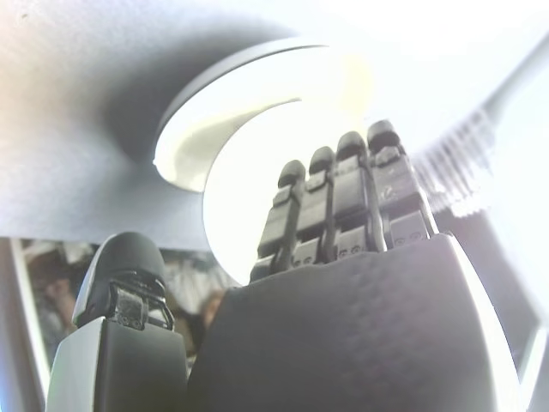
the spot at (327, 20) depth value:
0.189 metres
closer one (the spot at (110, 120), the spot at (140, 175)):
the spot at (110, 120)
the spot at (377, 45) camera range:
0.234 metres
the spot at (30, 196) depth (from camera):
0.221 metres
